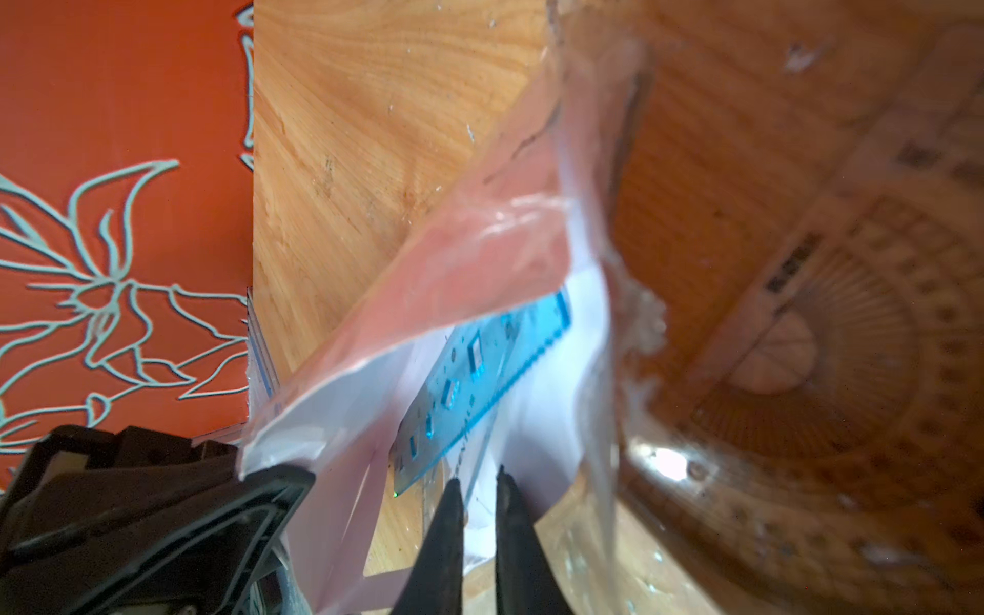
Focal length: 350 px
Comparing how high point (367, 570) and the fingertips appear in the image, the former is lower.
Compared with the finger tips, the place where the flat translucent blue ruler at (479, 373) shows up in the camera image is higher.
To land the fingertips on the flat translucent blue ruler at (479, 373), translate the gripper 0 centimeters left, 2 centimeters up and 2 centimeters forward.
